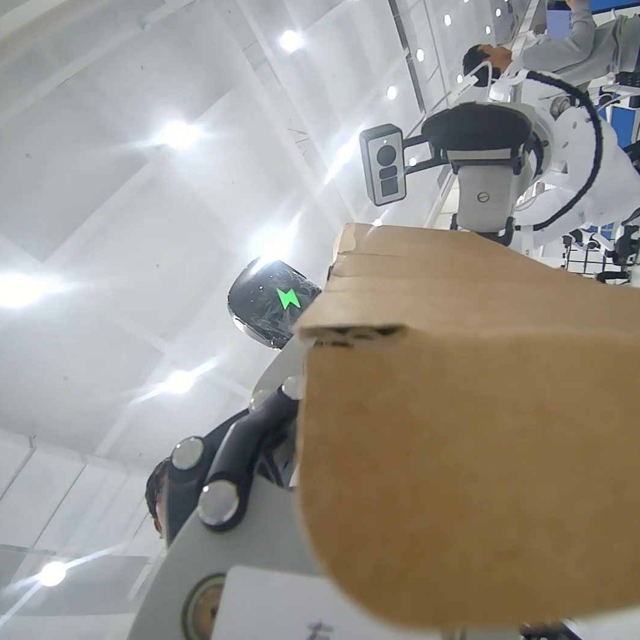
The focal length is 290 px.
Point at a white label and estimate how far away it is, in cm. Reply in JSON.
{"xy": [265, 606], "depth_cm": 4.3}
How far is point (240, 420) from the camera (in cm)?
7.9
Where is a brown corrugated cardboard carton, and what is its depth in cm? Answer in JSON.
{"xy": [470, 435], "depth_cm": 5.1}
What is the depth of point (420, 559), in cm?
4.4
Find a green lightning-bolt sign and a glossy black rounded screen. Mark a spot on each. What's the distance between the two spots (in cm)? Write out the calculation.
Green lightning-bolt sign: at (287, 299), depth ≈ 55.7 cm
Glossy black rounded screen: at (253, 309), depth ≈ 55.0 cm
Offset in the image plane ≈ 6.8 cm
Depth offset = 55.7 − 55.0 = 0.7 cm
Straight-line distance = √(offset in the image plane² + depth offset²) = √(6.8² + 0.7²) = 6.8 cm
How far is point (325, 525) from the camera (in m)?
0.05
